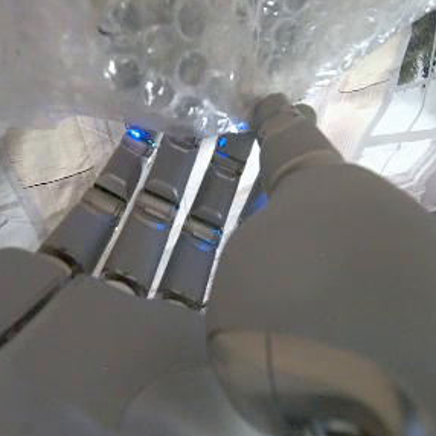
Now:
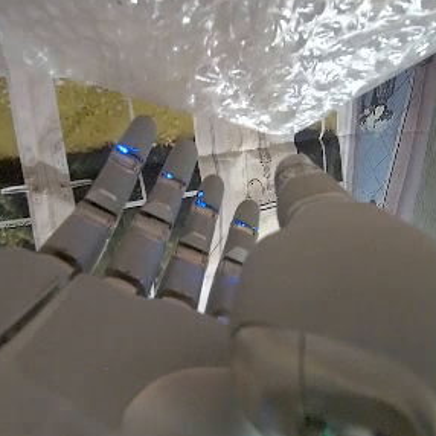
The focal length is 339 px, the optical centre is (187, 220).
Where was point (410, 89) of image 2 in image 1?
out of view
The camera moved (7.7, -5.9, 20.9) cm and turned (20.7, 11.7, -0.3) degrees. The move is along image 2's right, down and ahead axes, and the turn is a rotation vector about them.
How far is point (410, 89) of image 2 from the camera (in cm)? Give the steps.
Same point in image 1: out of view, so can't triangulate
Depth ≈ 69.4 cm
